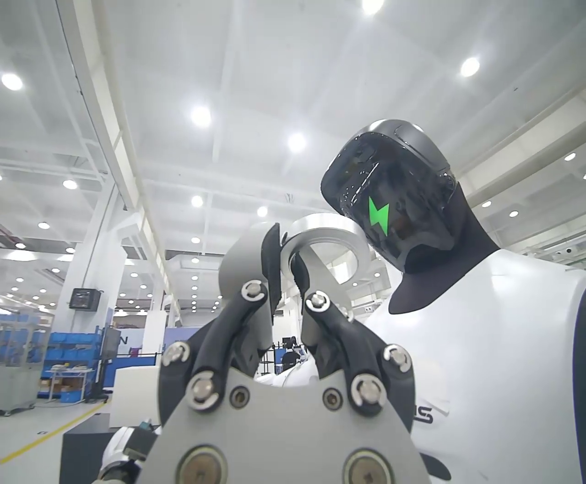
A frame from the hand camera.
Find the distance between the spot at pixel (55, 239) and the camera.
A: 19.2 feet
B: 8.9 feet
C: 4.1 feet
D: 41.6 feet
A
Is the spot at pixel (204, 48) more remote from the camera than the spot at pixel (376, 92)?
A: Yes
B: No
B
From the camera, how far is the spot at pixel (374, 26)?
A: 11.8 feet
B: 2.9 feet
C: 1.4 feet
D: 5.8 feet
A
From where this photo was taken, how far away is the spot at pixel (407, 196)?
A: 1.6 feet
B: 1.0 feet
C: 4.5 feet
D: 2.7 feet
B
